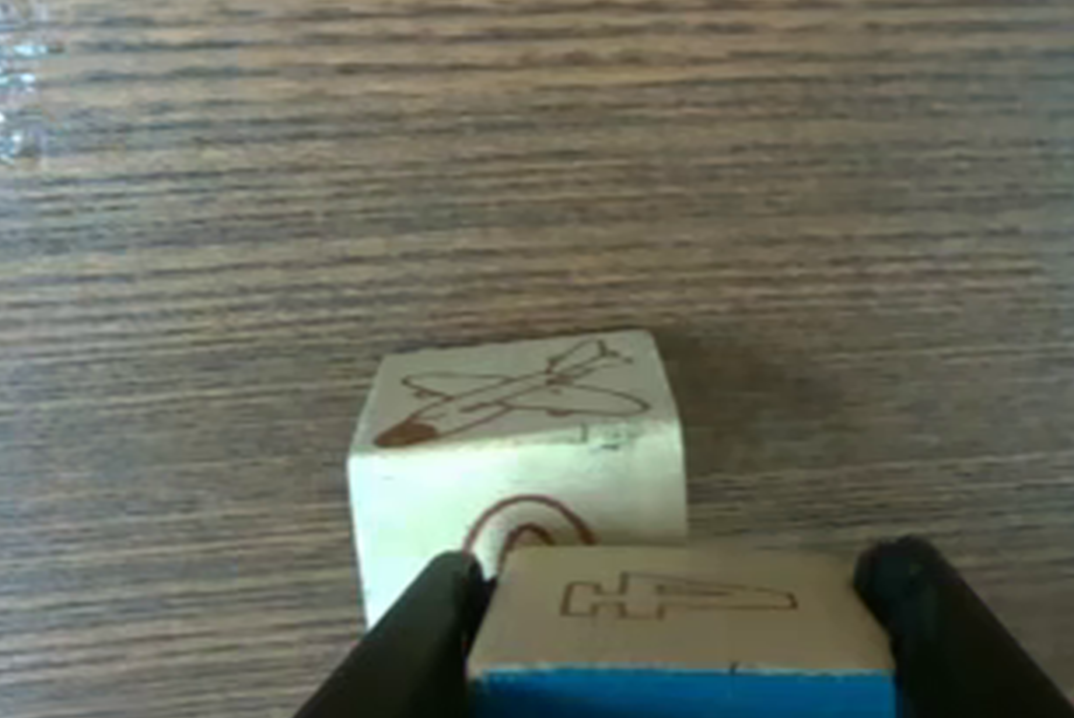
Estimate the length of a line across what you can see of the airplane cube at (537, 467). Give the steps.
True span ≈ 2.9 cm
Opposite edges: (352, 492), (678, 448)
Span in the image = √((678 - 352)² + (492 - 448)²) = 329 px
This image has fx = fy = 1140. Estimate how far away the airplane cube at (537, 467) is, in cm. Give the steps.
Distance from the camera = focal length · true span / span in the image = 1140 · 2.9 / 329 = 10.0 cm
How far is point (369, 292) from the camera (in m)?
0.13
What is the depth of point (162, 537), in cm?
13.0
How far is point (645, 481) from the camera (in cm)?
10.4
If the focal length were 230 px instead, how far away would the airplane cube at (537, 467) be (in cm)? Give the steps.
Distance from the camera = focal length · true span / span in the image = 230 · 2.9 / 329 = 2.0 cm
